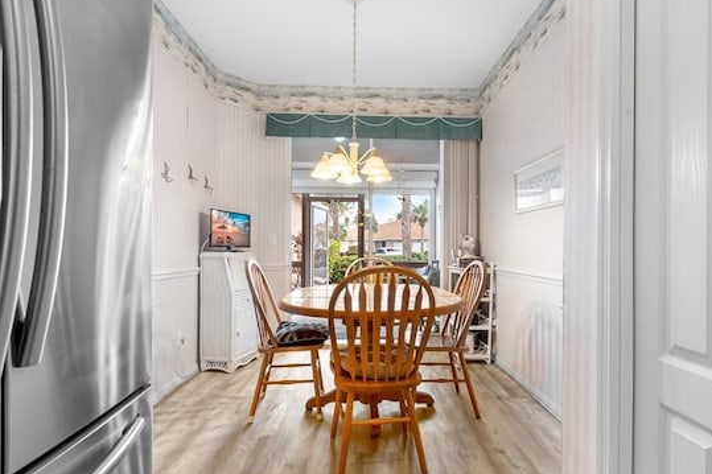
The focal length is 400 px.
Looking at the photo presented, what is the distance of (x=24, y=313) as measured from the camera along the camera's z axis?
0.62 meters

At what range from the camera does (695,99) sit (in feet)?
2.51

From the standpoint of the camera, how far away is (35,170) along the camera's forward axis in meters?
0.64

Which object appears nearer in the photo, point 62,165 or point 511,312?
point 62,165

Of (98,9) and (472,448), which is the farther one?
(472,448)

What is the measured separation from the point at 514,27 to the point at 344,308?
2.65 metres

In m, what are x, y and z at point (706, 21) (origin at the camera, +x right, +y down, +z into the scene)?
(0.67, -0.41, 0.75)

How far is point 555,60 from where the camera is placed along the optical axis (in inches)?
104

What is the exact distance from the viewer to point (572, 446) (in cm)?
109

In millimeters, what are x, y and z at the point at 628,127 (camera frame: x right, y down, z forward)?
(646, -260, 929)

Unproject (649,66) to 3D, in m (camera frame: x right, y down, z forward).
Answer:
(0.67, -0.39, 0.89)

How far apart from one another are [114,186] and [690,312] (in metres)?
1.20

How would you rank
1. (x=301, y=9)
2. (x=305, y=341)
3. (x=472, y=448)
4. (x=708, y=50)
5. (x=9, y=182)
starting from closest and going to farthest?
(x=9, y=182)
(x=708, y=50)
(x=472, y=448)
(x=305, y=341)
(x=301, y=9)

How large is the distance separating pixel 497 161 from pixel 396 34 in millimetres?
1499

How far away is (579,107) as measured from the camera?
107 cm

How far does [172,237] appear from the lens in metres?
3.17

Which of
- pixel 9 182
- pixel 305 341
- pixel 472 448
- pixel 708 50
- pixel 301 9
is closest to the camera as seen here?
pixel 9 182

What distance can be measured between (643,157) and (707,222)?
0.22m

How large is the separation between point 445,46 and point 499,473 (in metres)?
3.16

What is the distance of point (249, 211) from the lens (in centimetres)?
437

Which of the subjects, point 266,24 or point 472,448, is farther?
point 266,24

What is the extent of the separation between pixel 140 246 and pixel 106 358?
27 centimetres

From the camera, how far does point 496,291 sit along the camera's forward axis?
147 inches
